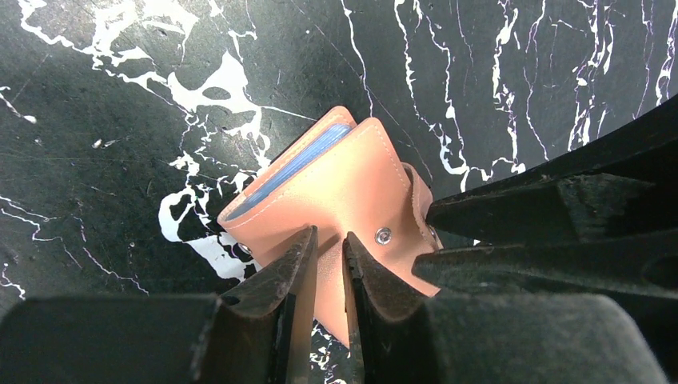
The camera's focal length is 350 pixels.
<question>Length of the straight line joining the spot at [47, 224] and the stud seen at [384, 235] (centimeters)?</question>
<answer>roughly 13.1 centimeters</answer>
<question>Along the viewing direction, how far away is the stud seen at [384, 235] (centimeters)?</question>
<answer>roughly 16.7 centimeters</answer>
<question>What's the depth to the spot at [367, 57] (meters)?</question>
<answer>roughly 0.155 meters</answer>
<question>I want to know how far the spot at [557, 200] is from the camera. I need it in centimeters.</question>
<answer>roughly 12.7 centimeters</answer>
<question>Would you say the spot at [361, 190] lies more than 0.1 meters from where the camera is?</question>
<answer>yes</answer>
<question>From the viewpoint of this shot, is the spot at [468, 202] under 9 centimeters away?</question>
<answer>no</answer>
